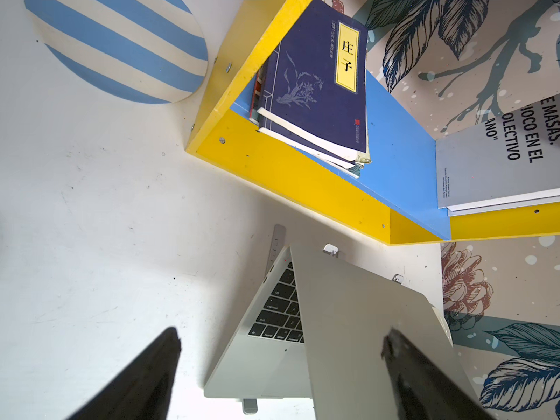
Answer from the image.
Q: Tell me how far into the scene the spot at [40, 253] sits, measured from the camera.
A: The estimated depth of the spot at [40, 253] from the camera is 242 millimeters.
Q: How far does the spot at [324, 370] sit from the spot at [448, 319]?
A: The 3D distance between the spot at [448, 319] and the spot at [324, 370] comes to 787 millimeters.
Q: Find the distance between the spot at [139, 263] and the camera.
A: The distance between the lens and the spot at [139, 263] is 288 millimeters.
